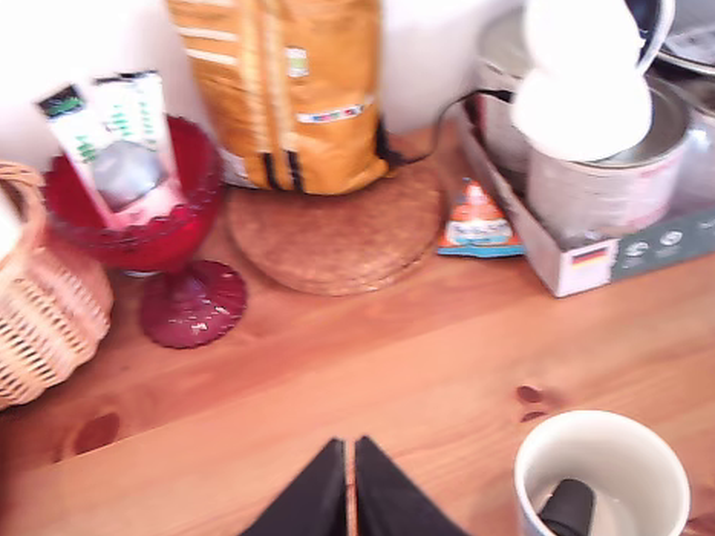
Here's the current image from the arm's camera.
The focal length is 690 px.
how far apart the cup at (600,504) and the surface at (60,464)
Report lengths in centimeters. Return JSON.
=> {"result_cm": 38.6}
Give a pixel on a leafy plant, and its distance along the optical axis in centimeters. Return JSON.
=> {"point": null, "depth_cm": null}
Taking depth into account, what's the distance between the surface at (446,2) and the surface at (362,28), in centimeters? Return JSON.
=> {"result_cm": 17.8}
